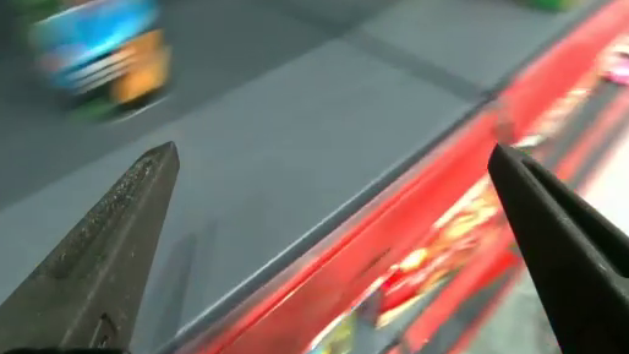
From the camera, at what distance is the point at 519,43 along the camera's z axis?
0.266 m

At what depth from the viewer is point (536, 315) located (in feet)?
2.747

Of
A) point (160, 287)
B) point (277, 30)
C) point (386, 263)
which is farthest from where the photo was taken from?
point (277, 30)

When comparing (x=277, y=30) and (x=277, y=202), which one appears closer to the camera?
(x=277, y=202)

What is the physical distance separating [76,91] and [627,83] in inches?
29.15

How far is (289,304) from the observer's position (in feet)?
0.584

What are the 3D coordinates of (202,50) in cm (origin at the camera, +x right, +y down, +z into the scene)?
(-8.1, -9.1, 28.6)

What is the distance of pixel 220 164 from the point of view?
215 mm

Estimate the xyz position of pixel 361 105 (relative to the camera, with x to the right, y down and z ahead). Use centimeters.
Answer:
(2.7, -4.2, 23.7)

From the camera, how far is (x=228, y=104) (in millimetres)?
246

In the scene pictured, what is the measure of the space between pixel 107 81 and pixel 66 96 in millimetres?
54

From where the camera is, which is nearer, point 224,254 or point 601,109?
point 224,254

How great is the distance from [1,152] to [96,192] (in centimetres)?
7.5

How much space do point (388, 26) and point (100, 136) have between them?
0.689 feet

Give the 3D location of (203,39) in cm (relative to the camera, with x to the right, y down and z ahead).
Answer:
(-8.3, -10.2, 29.6)

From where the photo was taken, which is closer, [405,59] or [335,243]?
[335,243]

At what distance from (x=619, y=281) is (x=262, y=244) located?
0.134m

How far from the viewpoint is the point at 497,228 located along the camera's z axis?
21.00 inches

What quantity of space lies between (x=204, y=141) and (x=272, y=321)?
10.8cm

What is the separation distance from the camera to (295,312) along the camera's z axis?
7.17 inches

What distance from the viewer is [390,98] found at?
239 mm

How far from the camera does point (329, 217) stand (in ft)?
0.626

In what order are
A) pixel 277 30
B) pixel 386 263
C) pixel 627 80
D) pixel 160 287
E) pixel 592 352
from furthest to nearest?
1. pixel 627 80
2. pixel 277 30
3. pixel 386 263
4. pixel 160 287
5. pixel 592 352
